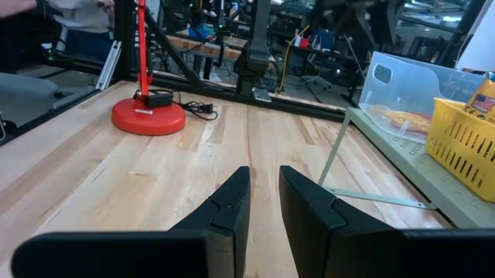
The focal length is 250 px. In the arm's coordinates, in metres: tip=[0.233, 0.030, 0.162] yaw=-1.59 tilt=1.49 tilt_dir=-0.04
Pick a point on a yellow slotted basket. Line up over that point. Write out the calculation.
Yellow slotted basket: at (461, 134)
Where the gripper would land: below the image
Offset right in the image: about 0.196 m
Offset up in the image: about 0.123 m
Image right, in the arm's axes = (cos(yaw), sin(yaw)) = (cos(-1.59), sin(-1.59)) = (-0.019, -1.000)
Image up, in the arm's axes = (-sin(yaw), cos(yaw)) = (1.000, -0.019)
Move = offset right * image right + offset up * image up = 0.196 * (-0.019, -1.000) + 0.123 * (1.000, -0.019) = (0.119, -0.198) m
Target = tip + move = (0.233, 0.030) + (0.119, -0.198) = (0.352, -0.168) m
Distance to move = sqrt(0.119^2 + (-0.198)^2) = 0.231 m
Already lined up (within 0.02 m)? 0.231 >= 0.02, so no
